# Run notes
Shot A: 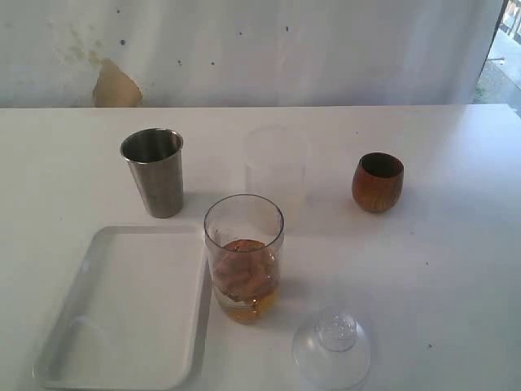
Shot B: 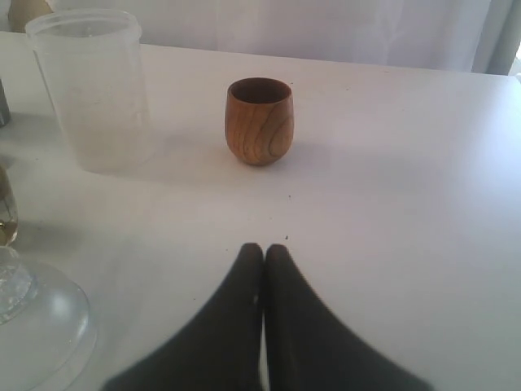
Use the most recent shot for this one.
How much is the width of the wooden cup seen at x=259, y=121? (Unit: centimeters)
roughly 7.3 centimeters
